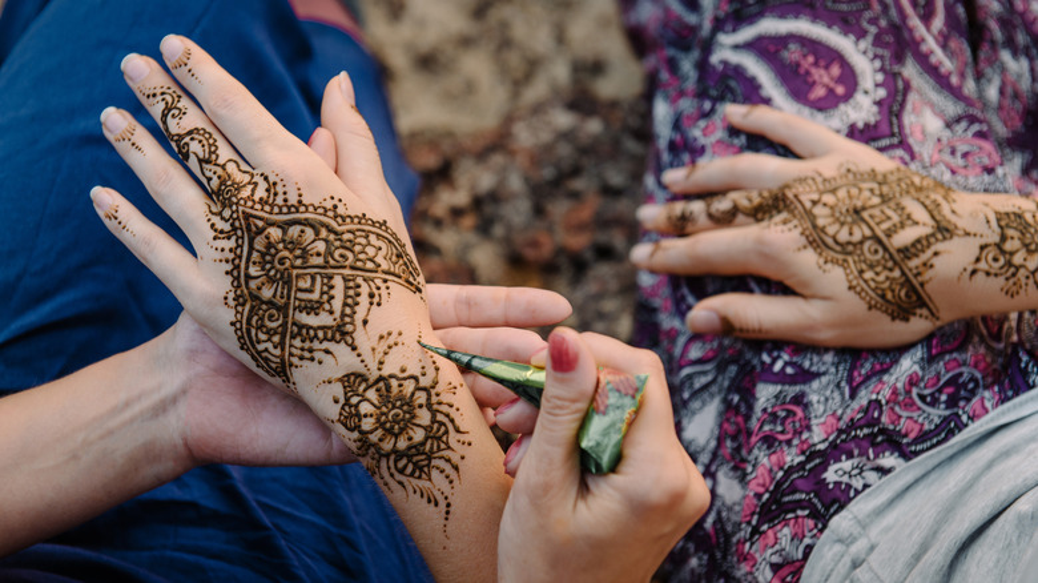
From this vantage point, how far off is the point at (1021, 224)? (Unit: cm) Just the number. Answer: 52.8
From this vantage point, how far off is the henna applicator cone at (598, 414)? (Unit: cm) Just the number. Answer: 38.6
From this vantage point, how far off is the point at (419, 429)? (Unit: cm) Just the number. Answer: 46.6
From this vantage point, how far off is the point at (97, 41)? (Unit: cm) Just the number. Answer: 54.4
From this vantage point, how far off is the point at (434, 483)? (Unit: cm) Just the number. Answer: 46.6
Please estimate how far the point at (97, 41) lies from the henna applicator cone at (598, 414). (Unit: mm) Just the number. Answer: 372
